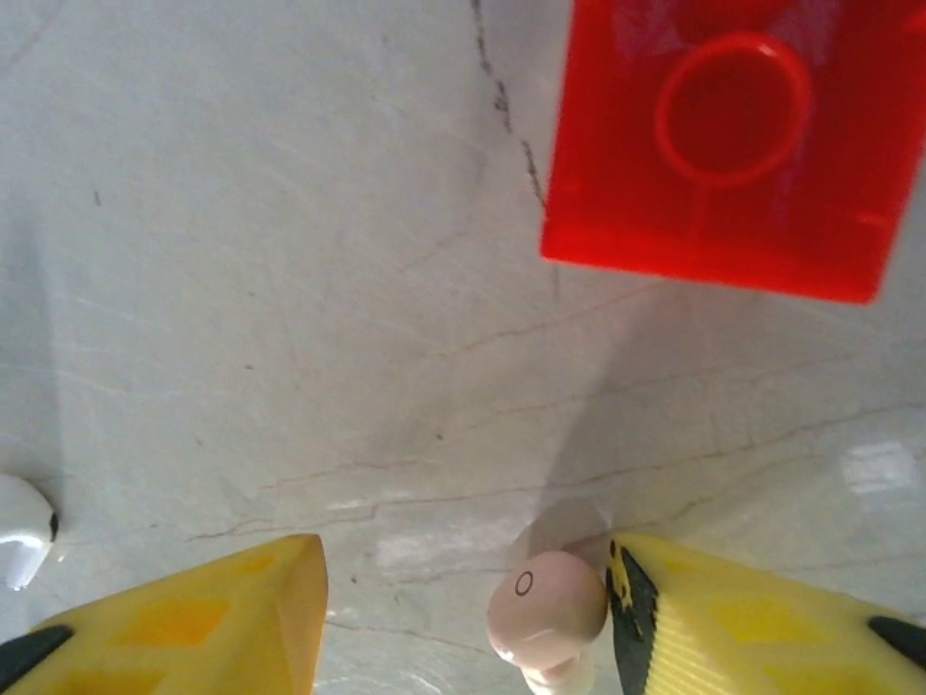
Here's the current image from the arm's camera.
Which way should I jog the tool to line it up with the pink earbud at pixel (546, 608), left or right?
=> Right.
